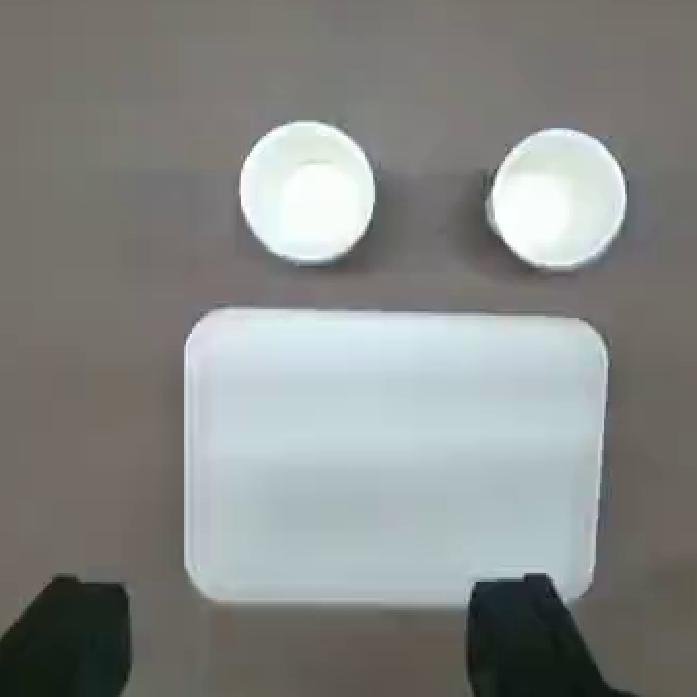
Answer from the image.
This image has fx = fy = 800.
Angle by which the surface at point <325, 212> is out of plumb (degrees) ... 88
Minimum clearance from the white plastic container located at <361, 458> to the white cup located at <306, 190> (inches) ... 1.5
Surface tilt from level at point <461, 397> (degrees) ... 0
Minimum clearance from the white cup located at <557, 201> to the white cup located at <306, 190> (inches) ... 3.2
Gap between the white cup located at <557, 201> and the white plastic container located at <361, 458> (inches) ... 1.5
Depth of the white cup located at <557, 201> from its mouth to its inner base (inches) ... 4.0
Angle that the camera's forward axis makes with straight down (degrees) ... 7
